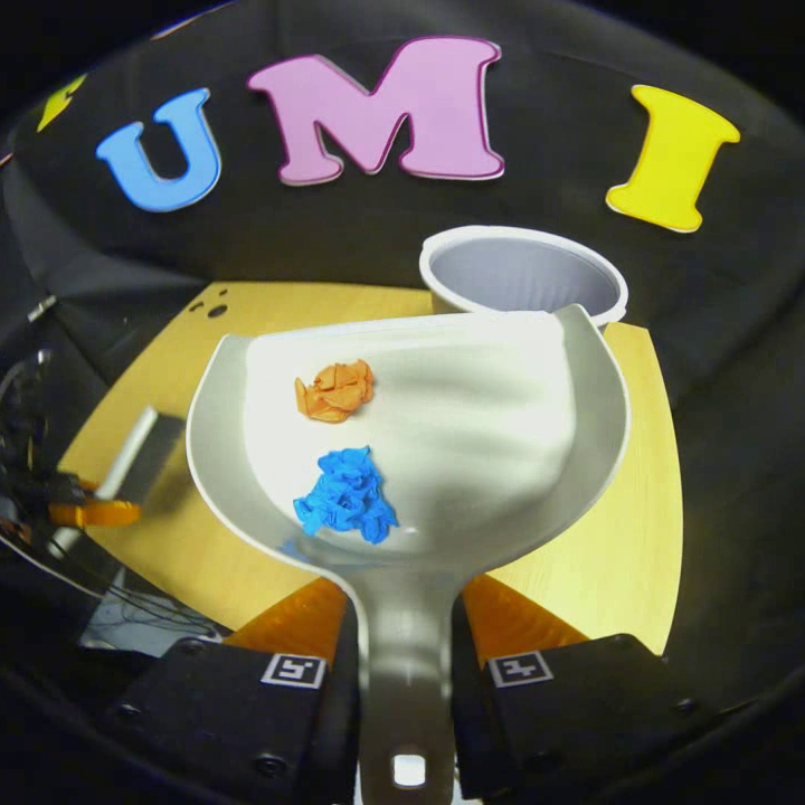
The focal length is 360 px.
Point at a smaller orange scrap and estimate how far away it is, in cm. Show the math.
Pixel: (333, 390)
Opposite edges: (297, 409), (374, 378)
Size in pixels = sqrt((374 - 297)^2 + (409 - 378)^2) = 83 px
Actual size: about 4.2 cm
Distance = focal length * actual size / size in pixels = 360 * 4.2 / 83 = 18.2 cm
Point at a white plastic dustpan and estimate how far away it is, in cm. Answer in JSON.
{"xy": [467, 436], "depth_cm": 15.8}
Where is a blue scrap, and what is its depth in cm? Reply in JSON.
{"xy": [348, 494], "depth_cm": 14.8}
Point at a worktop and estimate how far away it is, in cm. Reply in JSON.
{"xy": [636, 536], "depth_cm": 30.5}
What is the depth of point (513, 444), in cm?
15.3
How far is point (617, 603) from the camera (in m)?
0.266
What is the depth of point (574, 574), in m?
0.293
